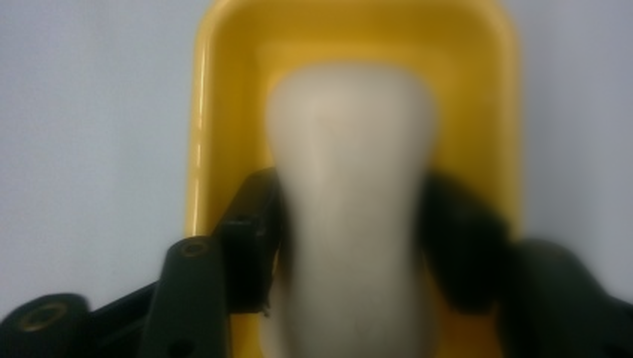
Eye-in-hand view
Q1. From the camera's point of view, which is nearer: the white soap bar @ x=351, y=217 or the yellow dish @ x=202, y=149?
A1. The white soap bar is closer to the camera.

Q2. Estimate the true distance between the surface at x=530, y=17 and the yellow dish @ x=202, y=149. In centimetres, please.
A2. 13.4 cm

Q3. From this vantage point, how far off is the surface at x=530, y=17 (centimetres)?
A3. It's roughly 12.7 cm from the lens.

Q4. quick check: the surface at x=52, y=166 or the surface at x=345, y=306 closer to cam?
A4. It looks like the surface at x=345, y=306 is nearer.

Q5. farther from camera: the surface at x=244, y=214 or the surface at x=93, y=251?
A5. Farther: the surface at x=93, y=251

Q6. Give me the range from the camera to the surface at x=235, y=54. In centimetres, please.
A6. That's 10.2 cm.

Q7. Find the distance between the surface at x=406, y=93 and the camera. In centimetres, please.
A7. It's roughly 7.5 cm from the lens.

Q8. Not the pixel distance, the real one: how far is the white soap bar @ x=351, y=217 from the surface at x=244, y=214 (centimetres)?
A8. Just about 2.3 cm.

